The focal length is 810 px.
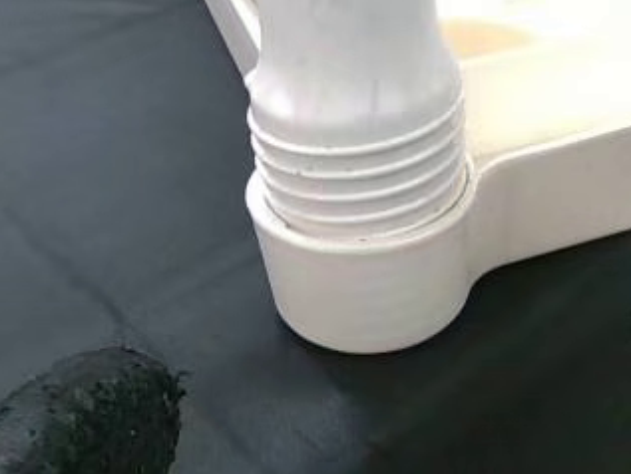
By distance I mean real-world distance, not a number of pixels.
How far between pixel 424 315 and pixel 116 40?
8.81 inches

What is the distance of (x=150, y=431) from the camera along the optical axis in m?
0.093

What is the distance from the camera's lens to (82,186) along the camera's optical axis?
26.9cm

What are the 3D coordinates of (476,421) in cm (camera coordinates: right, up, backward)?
(4.0, -4.6, -19.9)

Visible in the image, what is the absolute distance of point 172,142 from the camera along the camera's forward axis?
0.289m

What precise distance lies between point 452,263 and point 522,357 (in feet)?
0.120

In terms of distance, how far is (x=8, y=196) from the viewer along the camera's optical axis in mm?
267

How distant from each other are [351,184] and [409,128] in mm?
16

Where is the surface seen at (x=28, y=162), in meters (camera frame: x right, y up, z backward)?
(-0.096, 0.025, -0.283)

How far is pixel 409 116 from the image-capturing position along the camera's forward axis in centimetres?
15.9

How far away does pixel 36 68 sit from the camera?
1.122ft

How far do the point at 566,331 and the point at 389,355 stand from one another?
4.9cm

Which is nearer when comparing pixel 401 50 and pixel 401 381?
pixel 401 50

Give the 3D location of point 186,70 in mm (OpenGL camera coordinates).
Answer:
(-51, 66, -333)

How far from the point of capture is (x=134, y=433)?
0.088 meters

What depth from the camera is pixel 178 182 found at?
0.267 m

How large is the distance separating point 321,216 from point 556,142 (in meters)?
0.061

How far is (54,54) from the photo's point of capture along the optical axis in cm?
35.1

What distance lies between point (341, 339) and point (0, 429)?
0.128m

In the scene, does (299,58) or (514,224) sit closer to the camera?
(299,58)
